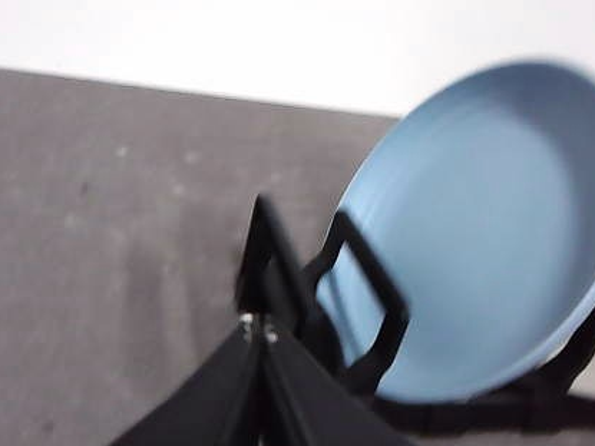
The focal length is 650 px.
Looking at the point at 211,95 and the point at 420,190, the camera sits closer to the point at 420,190.
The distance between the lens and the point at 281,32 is 763 millimeters.
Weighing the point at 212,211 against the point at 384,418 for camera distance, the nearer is the point at 384,418.
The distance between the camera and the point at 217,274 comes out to 448 millimeters.
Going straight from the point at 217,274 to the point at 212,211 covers 91 millimeters.
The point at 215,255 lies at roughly 468 millimeters from the camera.
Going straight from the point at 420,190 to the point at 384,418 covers 144 millimeters.
